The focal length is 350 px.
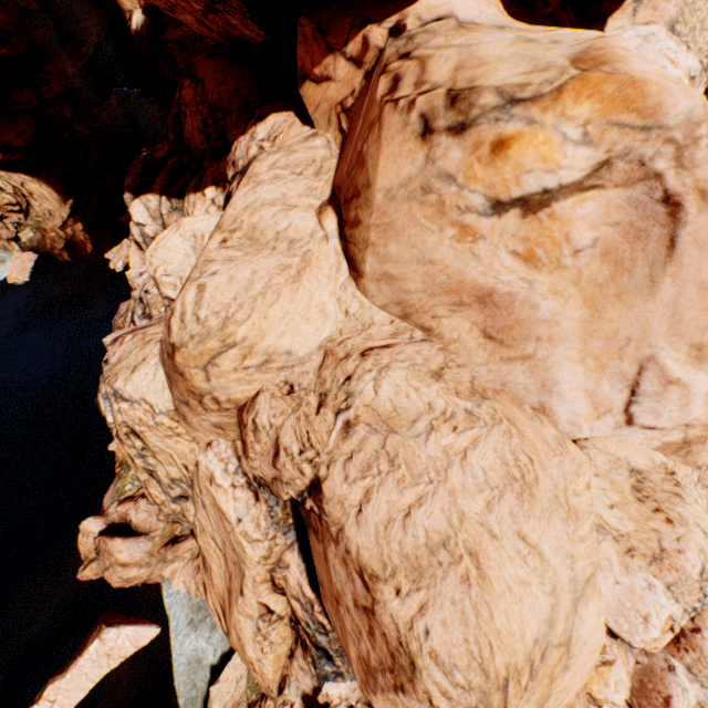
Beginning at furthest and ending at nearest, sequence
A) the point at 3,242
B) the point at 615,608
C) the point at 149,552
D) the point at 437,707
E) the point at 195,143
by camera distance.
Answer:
the point at 3,242, the point at 195,143, the point at 149,552, the point at 615,608, the point at 437,707

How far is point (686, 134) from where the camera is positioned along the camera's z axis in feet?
13.5

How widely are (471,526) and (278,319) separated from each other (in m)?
4.54

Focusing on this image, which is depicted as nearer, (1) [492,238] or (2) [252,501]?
(1) [492,238]

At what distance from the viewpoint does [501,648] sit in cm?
364

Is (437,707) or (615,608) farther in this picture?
(615,608)

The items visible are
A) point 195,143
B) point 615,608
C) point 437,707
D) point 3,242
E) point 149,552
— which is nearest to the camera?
point 437,707

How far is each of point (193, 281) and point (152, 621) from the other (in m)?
10.9

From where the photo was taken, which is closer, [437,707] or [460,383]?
[437,707]

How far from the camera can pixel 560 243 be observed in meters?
4.90

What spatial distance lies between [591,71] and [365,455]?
19.1 ft

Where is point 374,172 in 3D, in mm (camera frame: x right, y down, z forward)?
(347, -3084, 6000)

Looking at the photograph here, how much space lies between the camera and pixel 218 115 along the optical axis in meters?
15.3

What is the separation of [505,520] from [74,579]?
1473cm

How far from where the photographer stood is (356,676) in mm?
5016

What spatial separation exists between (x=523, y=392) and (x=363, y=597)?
12.4ft

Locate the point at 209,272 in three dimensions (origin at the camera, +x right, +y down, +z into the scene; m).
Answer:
(-2.80, -1.58, 6.88)

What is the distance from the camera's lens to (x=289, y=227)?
744cm

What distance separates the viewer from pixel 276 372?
647 centimetres

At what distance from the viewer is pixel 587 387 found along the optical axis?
5348mm

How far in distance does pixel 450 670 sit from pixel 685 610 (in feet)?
11.3

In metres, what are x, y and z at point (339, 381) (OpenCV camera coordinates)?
(-0.24, 0.43, 5.63)

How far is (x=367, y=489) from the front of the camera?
4648 mm
